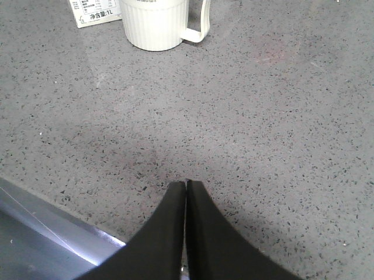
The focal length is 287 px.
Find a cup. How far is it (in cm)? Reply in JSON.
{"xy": [155, 22], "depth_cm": 30.7}
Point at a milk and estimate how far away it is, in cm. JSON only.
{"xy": [94, 13], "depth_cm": 35.1}
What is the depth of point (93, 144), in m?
0.257
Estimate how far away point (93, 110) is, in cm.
28.1
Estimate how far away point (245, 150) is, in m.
0.259
